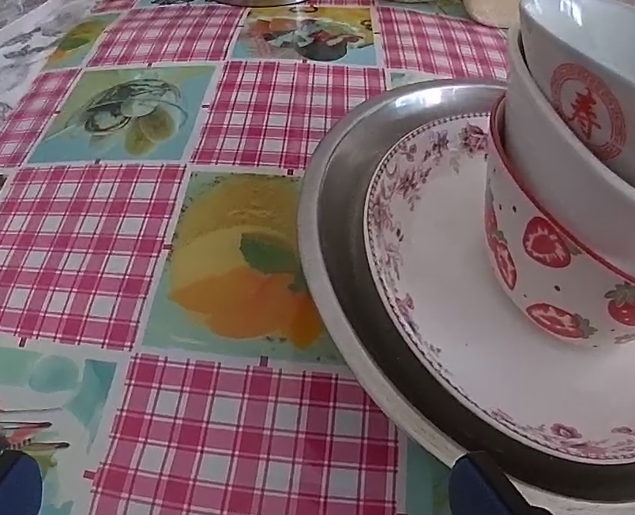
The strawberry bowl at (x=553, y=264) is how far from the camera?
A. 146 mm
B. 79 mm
A. 146 mm
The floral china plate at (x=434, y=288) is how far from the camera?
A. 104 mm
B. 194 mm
B. 194 mm
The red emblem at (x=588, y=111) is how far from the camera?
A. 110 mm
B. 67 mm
A. 110 mm
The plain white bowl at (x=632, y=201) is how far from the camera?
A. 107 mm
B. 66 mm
A. 107 mm
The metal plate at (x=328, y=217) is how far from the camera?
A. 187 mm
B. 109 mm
A. 187 mm
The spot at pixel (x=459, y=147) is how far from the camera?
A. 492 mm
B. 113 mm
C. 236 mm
C. 236 mm
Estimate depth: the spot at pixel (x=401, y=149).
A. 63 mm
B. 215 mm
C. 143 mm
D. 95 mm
B. 215 mm
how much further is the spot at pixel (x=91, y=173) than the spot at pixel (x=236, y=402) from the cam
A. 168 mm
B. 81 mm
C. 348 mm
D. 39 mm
B. 81 mm
